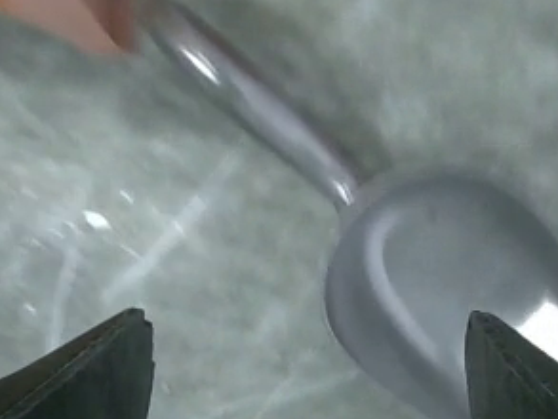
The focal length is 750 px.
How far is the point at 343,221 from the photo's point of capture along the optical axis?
0.279 metres

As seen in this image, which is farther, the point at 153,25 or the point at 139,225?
the point at 139,225

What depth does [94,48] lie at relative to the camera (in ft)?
0.908

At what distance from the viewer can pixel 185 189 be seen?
29.0 centimetres

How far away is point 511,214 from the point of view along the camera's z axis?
27.4cm

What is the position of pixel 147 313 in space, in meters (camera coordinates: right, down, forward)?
(-0.051, 0.041, 0.299)

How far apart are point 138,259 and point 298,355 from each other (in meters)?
0.073

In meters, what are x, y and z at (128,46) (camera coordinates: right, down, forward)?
(-0.055, -0.060, 0.283)

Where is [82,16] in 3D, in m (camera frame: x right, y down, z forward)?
(-0.067, -0.067, 0.266)

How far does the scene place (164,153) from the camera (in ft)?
0.948

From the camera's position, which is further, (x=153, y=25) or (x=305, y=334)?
(x=305, y=334)

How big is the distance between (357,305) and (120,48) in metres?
0.130

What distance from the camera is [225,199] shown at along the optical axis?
0.946 ft

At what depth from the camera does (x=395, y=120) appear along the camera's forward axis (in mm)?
276

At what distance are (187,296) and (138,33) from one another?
3.98 inches

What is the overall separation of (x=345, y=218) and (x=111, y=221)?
0.091 metres

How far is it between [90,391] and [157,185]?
7.23 inches

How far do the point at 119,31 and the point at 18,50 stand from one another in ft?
0.139

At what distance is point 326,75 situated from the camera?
277 millimetres

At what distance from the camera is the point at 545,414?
9.0 cm
